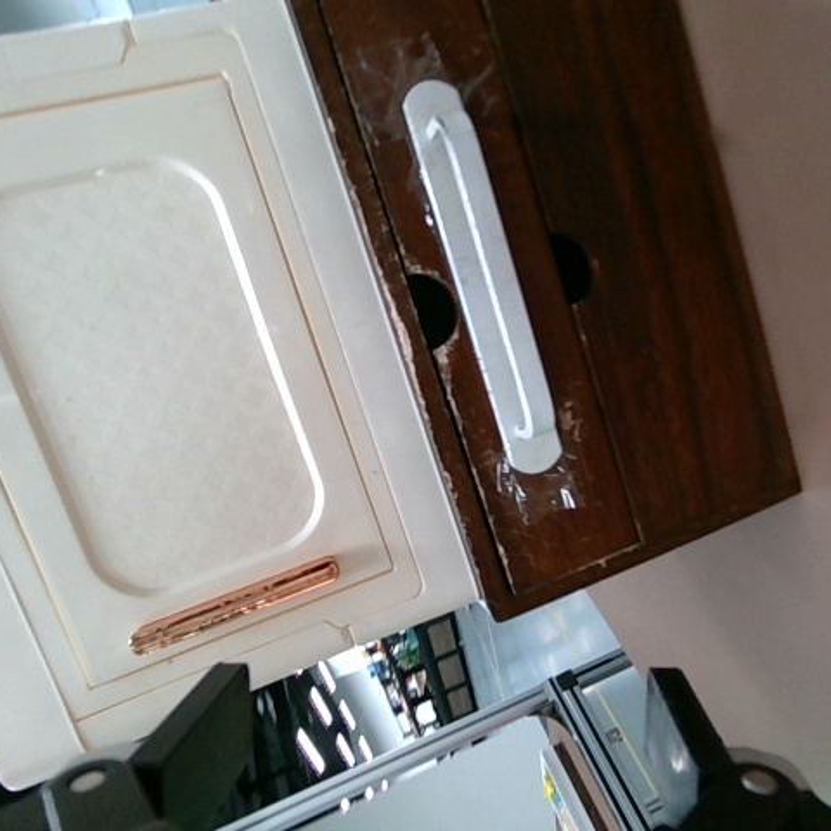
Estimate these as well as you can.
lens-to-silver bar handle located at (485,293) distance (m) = 0.341
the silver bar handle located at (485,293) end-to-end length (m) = 0.207
